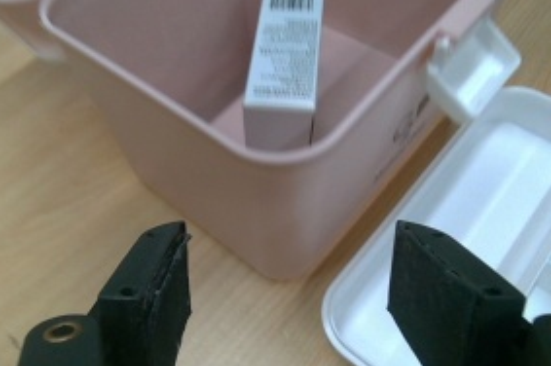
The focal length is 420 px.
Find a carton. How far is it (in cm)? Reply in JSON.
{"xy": [283, 63], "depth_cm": 21.5}
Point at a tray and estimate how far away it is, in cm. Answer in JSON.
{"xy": [507, 180], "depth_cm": 27.7}
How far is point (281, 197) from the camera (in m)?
0.17
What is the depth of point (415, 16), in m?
0.29
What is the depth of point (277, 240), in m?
0.20
